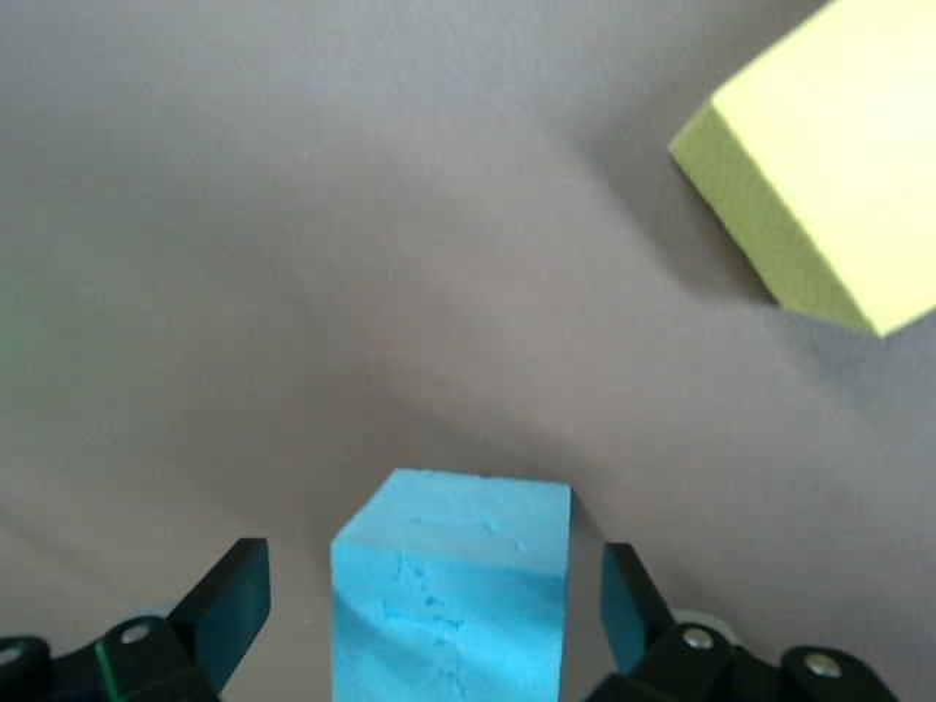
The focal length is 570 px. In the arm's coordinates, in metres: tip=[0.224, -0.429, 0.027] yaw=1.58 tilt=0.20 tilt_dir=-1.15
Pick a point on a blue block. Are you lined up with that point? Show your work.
Blue block: at (449, 566)
Going straight down, the gripper lands at: (437, 571)
Offset right in the picture ≈ 0.008 m
Offset up in the picture ≈ 0.013 m
Picture right, in the arm's axes = (cos(yaw), sin(yaw)) = (cos(1.58), sin(1.58)) = (-0.009, 1.000)
Picture up, in the arm's axes = (-sin(yaw), cos(yaw)) = (-1.000, -0.009)
Move = offset right × picture right + offset up × picture up = 0.008 × (-0.009, 1.000) + 0.013 × (-1.000, -0.009) = (-0.013, 0.008) m
Goal = tip + move = (0.224, -0.429) + (-0.013, 0.008) = (0.211, -0.421) m
Length of the move = √((-0.013)² + 0.008²) = 0.015 m
Lined up (within 0.02 m)? 0.015 < 0.02, so yes
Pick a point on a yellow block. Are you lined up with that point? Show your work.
Yellow block: at (810, 152)
Going straight down, the gripper lands at: (437, 571)
Offset right in the picture ≈ 0.083 m
Offset up in the picture ≈ 0.108 m
Picture right, in the arm's axes = (cos(yaw), sin(yaw)) = (cos(1.58), sin(1.58)) = (-0.009, 1.000)
Picture up, in the arm's axes = (-sin(yaw), cos(yaw)) = (-1.000, -0.009)
Move = offset right × picture right + offset up × picture up = 0.083 × (-0.009, 1.000) + 0.108 × (-1.000, -0.009) = (-0.109, 0.082) m
Goal = tip + move = (0.224, -0.429) + (-0.109, 0.082) = (0.115, -0.347) m
Length of the move = √((-0.109)² + 0.082²) = 0.136 m
Lined up (within 0.02 m)? 0.136 ≥ 0.02, so no
